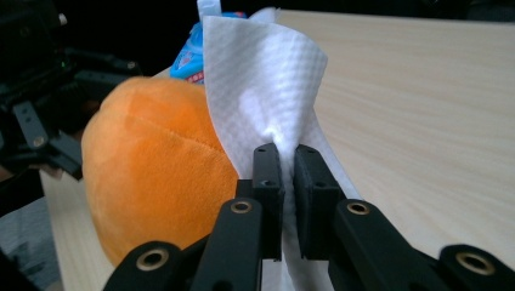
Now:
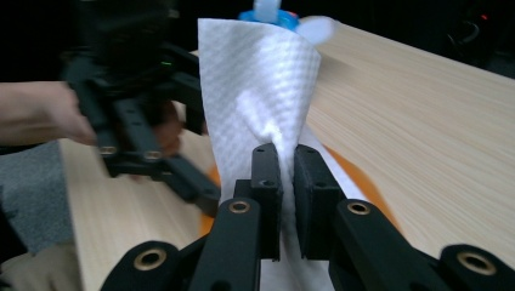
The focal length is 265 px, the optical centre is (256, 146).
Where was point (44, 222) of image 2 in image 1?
hidden
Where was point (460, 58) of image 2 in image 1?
[439, 16]
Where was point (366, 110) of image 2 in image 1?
[321, 84]
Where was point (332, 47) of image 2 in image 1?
hidden
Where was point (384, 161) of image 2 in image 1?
[340, 127]
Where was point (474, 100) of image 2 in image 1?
[426, 48]
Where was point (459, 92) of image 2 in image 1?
[412, 45]
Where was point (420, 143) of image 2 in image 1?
[375, 101]
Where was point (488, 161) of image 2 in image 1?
[442, 102]
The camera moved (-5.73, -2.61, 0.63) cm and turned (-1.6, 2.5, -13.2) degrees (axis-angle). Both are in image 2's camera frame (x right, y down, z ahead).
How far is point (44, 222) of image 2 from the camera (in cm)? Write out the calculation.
Same point in image 1: hidden, so can't triangulate
Depth by eye ~ 109.2 cm
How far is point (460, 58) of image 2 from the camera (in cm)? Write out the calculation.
Same point in image 1: (439, 16)
Lens distortion: small
Corrected for the turn = (439, 16) rotated by (1.6, -2.5, 13.2) degrees = (449, 54)
Disparity in x = 449 - 460 = -11 px
Pixels from centre = 449 - 256 = 193 px
Depth = (focal length * move right - pixels from centre * move ahead) / disparity = (265 * (-5.73) - 193 * 0.63) / (-11) = (-1518.45 - 121.59) / (-11) = -1640.04 / (-11) = 149.1 cm
